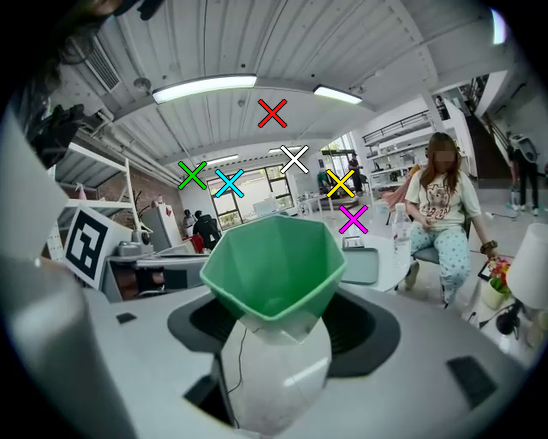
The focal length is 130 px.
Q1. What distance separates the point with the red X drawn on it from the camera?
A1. roughly 2.36 m

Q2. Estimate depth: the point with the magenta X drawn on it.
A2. roughly 2.95 m

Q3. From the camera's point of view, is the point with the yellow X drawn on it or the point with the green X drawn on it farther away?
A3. the point with the yellow X drawn on it

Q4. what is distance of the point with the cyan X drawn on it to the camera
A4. roughly 4.66 m

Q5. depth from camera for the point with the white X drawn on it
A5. roughly 5.08 m

